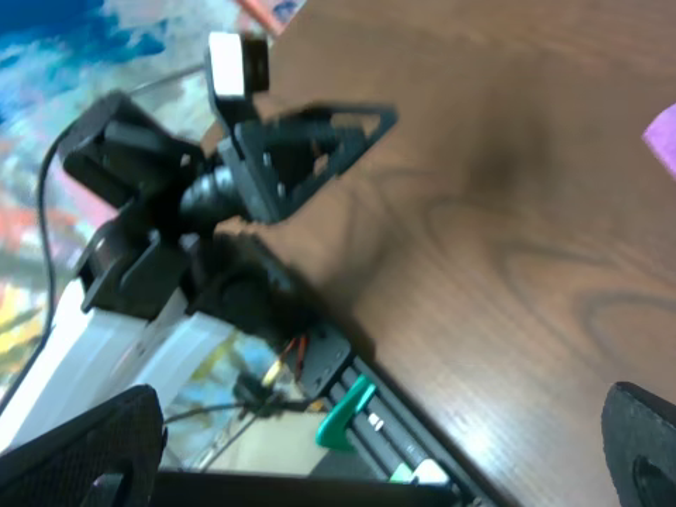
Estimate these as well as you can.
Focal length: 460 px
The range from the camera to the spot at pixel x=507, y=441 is 35.7 centimeters.
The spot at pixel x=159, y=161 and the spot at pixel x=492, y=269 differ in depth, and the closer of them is the spot at pixel x=159, y=161.
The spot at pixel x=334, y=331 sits 47.5 centimeters from the camera.
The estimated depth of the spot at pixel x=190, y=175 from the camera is 37.2 centimeters.
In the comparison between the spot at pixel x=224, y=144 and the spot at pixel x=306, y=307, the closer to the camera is the spot at pixel x=224, y=144.
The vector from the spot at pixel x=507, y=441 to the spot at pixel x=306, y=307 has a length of 25.1 centimeters.
